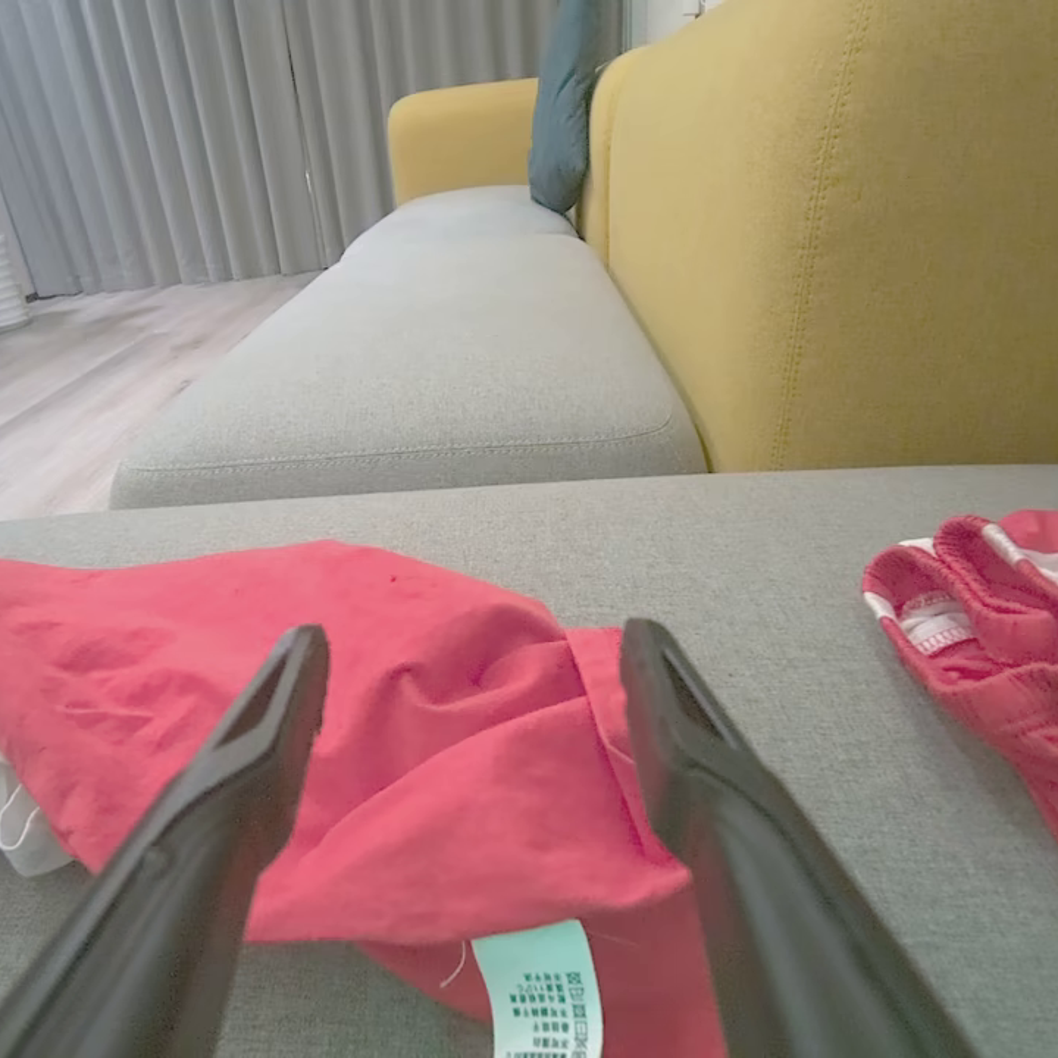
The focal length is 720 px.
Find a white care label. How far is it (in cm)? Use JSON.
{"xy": [538, 960], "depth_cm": 15.6}
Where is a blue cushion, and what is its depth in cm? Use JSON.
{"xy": [570, 63], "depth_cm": 155.9}
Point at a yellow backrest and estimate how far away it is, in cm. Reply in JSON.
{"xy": [916, 188], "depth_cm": 44.5}
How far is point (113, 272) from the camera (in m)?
3.69
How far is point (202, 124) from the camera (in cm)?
330.3
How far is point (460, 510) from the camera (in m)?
0.42
